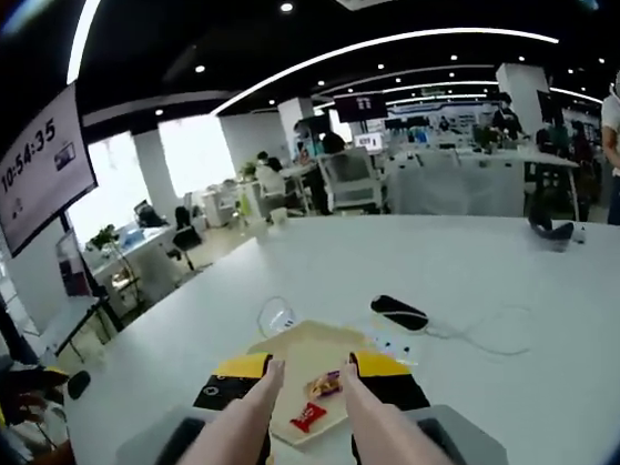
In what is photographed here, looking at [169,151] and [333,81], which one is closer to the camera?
[169,151]

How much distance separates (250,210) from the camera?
4075 mm

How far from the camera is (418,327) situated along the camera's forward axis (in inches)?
13.08

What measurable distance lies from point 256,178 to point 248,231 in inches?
35.60

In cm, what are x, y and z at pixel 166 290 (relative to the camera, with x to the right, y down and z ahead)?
(-162.5, 63.3, 224.9)

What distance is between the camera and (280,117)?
615.1 centimetres

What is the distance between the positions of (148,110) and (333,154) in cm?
429.6

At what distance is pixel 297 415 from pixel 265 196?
3582 mm

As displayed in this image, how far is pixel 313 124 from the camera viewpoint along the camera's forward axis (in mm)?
3626

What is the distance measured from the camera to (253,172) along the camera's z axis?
13.379ft

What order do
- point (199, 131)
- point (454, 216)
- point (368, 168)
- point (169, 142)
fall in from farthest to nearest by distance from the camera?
point (199, 131)
point (169, 142)
point (368, 168)
point (454, 216)

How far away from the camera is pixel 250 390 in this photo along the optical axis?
6.6cm

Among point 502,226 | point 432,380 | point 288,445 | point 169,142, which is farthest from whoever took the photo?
point 169,142

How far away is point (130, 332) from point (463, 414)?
794 mm

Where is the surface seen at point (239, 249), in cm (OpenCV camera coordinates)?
(-28.7, 6.6, 91.9)

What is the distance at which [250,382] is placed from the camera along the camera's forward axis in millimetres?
70

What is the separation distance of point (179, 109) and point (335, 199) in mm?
4480

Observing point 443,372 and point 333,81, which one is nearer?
point 443,372

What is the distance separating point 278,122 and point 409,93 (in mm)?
3826

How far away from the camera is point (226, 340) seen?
0.427m

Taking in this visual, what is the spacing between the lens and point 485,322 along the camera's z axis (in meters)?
0.295

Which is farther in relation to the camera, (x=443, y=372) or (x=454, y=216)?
(x=454, y=216)

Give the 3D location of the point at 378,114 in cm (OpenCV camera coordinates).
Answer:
(81.1, -141.2, 247.0)
